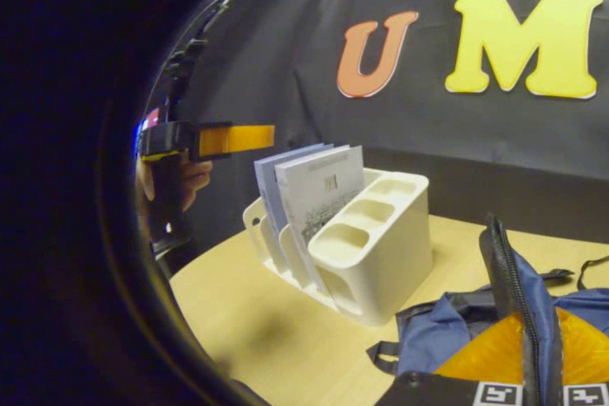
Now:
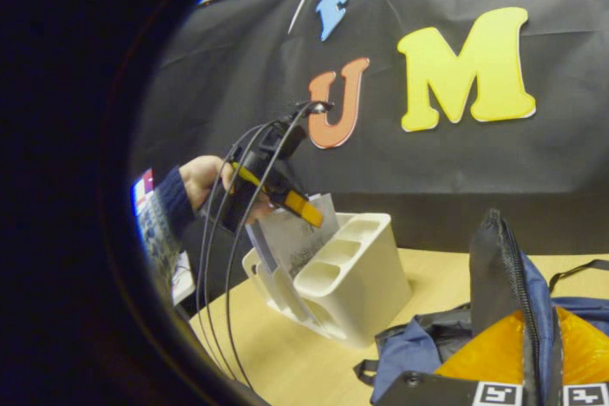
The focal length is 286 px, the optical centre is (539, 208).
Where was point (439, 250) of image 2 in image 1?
[467, 220]
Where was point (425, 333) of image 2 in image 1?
[457, 314]
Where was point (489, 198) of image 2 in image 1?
[529, 174]
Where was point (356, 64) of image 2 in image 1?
[403, 17]
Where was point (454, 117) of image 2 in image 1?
[506, 85]
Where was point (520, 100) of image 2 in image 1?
[580, 80]
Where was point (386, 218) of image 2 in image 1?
[423, 181]
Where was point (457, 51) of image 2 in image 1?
[521, 20]
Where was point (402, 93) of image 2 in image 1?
[451, 51]
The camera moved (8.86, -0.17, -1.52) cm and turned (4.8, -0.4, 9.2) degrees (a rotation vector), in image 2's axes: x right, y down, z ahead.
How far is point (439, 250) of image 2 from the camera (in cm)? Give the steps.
In image 1: (467, 220)
Lens distortion: too large to triangulate
Depth by eye ≈ 74.0 cm
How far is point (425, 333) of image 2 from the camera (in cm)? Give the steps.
In image 1: (457, 314)
Lens distortion: too large to triangulate
Depth by eye ≈ 35.2 cm
